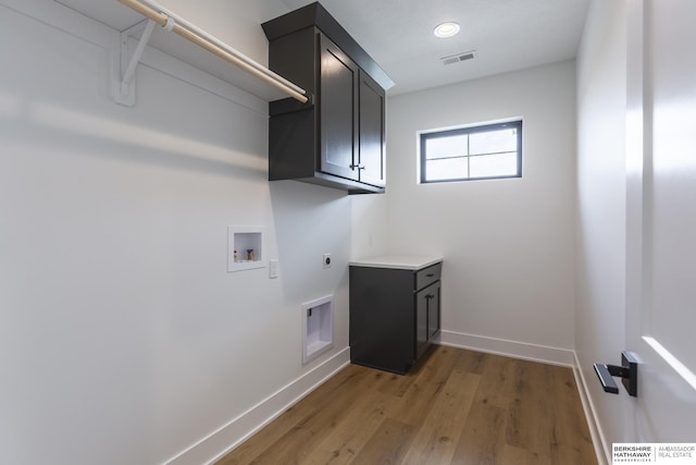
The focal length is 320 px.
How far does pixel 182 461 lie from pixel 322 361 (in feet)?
3.89

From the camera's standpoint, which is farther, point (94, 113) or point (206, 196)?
point (206, 196)

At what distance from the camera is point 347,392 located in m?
2.37

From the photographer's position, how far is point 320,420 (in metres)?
2.02

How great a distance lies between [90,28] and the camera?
1.20 meters

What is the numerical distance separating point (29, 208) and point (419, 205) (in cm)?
306

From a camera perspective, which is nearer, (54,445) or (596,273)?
(54,445)

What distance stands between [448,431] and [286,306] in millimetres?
1272

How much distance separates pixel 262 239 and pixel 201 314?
0.56 meters

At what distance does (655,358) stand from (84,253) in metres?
1.69

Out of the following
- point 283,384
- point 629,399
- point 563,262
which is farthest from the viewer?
point 563,262

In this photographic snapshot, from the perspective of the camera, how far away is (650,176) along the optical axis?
62 cm

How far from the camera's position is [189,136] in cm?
156

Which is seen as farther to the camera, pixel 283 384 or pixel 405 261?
pixel 405 261

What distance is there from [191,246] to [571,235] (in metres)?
3.03

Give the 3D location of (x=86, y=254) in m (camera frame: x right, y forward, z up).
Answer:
(-0.99, 1.20, -0.08)

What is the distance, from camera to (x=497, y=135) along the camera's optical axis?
3184 mm

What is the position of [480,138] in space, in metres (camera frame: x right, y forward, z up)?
(1.36, 3.26, 0.96)

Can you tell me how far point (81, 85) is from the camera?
1.18 metres

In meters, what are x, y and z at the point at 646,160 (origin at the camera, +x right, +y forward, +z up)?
(0.60, 0.64, 0.14)

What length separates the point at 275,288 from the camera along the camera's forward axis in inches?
81.4

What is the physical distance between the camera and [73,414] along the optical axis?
1166 mm

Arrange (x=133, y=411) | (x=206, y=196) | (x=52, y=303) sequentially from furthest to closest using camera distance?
(x=206, y=196) > (x=133, y=411) > (x=52, y=303)
